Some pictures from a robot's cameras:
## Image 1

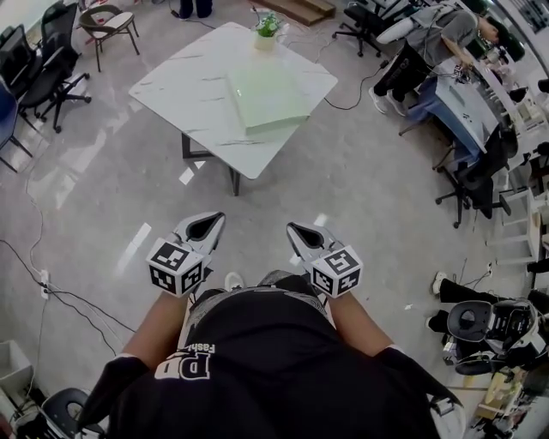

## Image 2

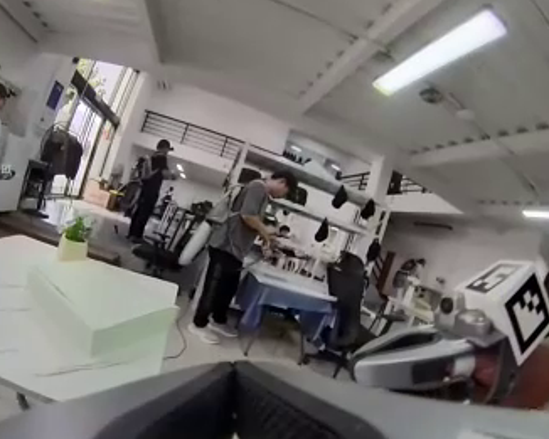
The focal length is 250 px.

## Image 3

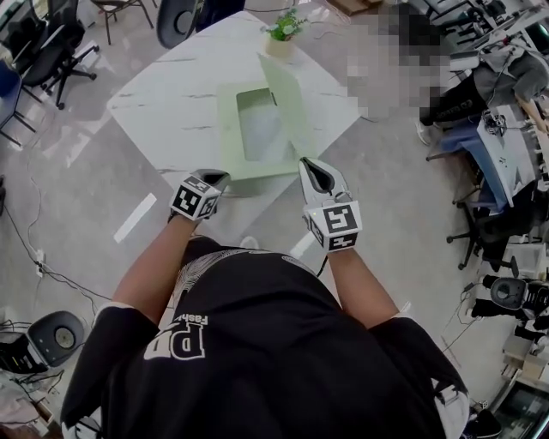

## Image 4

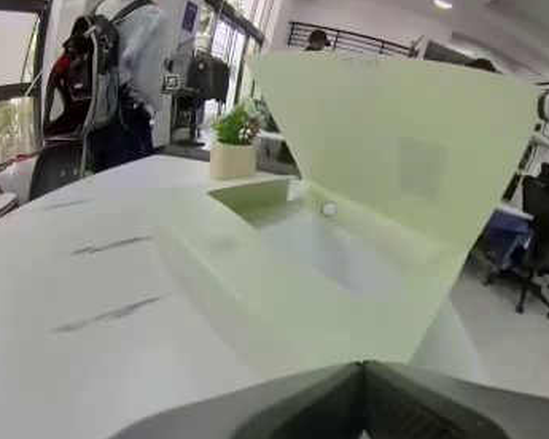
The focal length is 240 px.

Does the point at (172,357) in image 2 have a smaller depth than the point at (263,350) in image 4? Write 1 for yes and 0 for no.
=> 0
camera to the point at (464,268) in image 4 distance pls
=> 1.64 m.
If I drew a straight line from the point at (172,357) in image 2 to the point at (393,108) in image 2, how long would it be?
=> 3.41 m.
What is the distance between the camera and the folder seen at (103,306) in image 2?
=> 0.42 m.
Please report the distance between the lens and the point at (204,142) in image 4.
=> 3.76 m.
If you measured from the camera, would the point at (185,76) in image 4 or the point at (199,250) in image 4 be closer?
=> The point at (199,250) in image 4.
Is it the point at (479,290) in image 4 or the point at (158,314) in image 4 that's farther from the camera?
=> The point at (479,290) in image 4.
